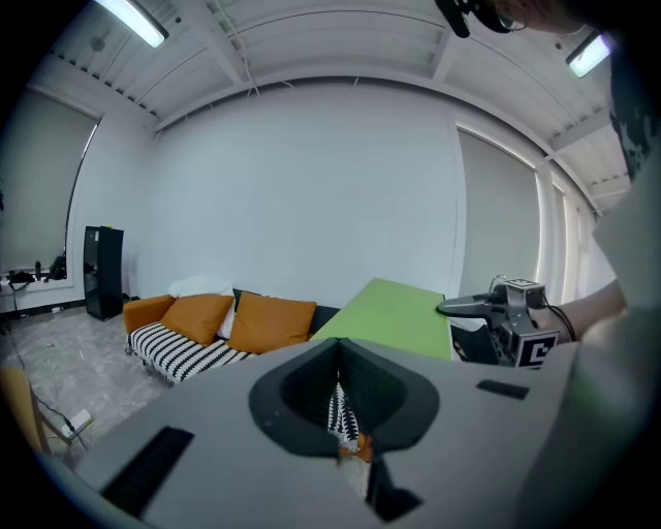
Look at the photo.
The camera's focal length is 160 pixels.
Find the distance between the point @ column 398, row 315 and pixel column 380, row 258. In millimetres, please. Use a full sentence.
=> The segment joining the point @ column 398, row 315 and pixel column 380, row 258 has a length of 855 mm.
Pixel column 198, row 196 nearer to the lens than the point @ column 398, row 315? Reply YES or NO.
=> NO
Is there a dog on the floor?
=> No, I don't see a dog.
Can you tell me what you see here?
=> I see a bright room with a couch holding orange cushions and a black-and-white patterned cloth, a black cabinet on the left, a flat green surface, and a person's arm near a gripper-like device on the right.
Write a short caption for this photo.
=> A fisheye view of a white-walled room with a couch and orange cushions behind a gripper.
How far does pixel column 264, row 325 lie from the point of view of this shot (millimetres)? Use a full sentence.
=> The range from the camera to pixel column 264, row 325 is 842 mm.
